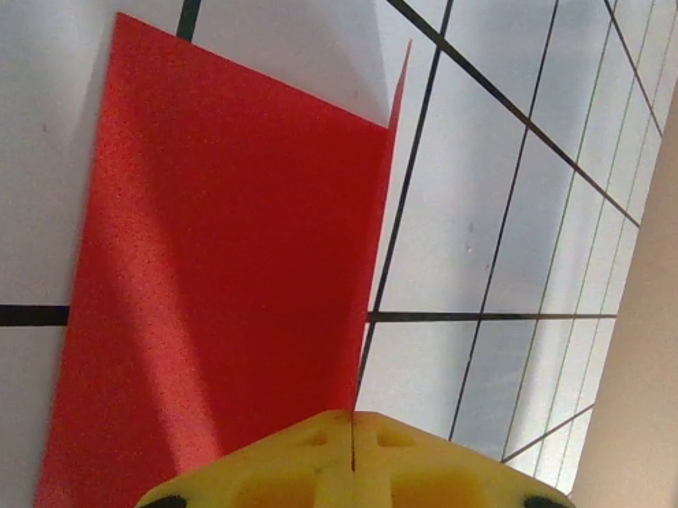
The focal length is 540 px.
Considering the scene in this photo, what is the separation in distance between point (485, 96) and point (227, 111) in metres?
0.139

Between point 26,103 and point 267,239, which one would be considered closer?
point 26,103

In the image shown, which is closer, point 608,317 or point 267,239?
point 267,239

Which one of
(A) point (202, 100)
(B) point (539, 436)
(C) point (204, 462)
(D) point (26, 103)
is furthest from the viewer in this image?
(B) point (539, 436)

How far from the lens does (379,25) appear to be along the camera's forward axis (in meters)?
0.160

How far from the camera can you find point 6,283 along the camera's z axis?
0.094 metres

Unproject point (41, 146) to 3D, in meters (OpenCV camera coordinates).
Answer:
(-0.052, -0.019, 0.094)

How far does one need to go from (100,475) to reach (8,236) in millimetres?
56

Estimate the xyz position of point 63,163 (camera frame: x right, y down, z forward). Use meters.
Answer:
(-0.050, -0.017, 0.097)

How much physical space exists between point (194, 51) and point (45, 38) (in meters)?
0.030

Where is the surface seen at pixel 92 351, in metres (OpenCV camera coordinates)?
(-0.050, 0.020, 0.109)

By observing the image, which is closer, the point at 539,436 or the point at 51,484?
the point at 51,484

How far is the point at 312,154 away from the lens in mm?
145

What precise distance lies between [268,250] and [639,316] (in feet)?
2.019

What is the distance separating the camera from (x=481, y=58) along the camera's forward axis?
21.4 cm

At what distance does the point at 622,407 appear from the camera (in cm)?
63.1

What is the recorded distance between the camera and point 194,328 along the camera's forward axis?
0.417 feet

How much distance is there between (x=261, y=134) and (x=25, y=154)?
5.4 centimetres

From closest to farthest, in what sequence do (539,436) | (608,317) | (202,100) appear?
(202,100), (539,436), (608,317)

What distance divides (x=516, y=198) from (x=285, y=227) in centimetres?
17.2

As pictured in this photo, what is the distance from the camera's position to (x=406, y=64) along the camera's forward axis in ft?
0.574

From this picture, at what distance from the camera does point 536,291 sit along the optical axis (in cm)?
33.9

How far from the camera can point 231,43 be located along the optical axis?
0.120m
